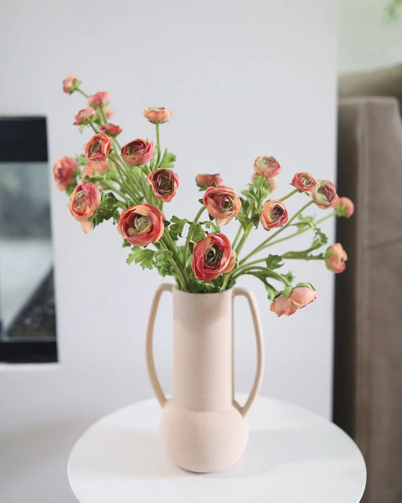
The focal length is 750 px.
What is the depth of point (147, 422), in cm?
131.0
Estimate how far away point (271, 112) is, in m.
1.432
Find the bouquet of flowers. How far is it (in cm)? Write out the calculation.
Pixel: (202, 236)
Opposite edges: (61, 157), (339, 272)
Apparent size = √((339 − 61)² + (272 − 157)²) = 301 px
Real size ≈ 43.9 cm
Depth = focal length × real size / apparent size = 750 × 43.9 / 301 = 109.4 cm
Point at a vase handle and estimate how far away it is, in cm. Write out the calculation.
Pixel: (259, 347)
Opposite edges: (245, 415), (249, 290)
Apparent size = √((249 − 245)² + (415 − 290)²) = 125 px
Real size ≈ 19.8 cm
Depth = focal length × real size / apparent size = 750 × 19.8 / 125 = 118.8 cm
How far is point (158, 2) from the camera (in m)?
1.390
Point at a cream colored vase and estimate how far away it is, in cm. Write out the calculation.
Pixel: (204, 381)
Opposite edges: (202, 293), (204, 471)
Apparent size = √((204 − 202)² + (471 − 293)²) = 178 px
Real size ≈ 27.4 cm
Depth = focal length × real size / apparent size = 750 × 27.4 / 178 = 115.4 cm
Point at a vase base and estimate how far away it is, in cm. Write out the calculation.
Pixel: (203, 437)
Opposite edges: (159, 432), (246, 442)
Apparent size = √((246 − 159)² + (442 − 432)²) = 88 px
Real size ≈ 13.3 cm
Depth = focal length × real size / apparent size = 750 × 13.3 / 88 = 113.4 cm
